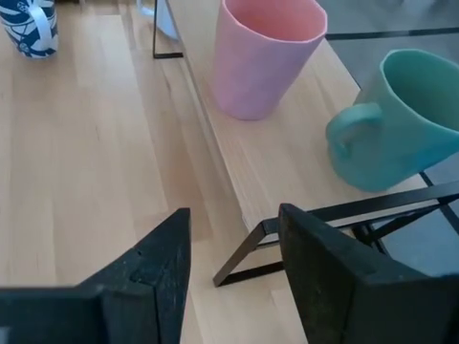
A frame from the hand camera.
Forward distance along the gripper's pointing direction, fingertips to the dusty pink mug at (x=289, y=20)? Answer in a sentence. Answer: The approach-axis offset between the TCP and the dusty pink mug at (x=289, y=20) is 210 mm.
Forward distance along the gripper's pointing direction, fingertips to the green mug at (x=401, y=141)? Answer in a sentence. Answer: The approach-axis offset between the TCP and the green mug at (x=401, y=141) is 116 mm.
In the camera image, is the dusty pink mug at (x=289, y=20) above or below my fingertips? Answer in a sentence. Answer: In the camera image, the dusty pink mug at (x=289, y=20) is above the fingertips.
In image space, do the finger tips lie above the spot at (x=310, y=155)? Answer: No.
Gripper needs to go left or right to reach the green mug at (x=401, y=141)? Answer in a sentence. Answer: Compared with the jaws, the green mug at (x=401, y=141) is off to the right.
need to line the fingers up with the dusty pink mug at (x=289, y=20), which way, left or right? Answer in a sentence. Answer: To center on the dusty pink mug at (x=289, y=20), the arm must translate right.
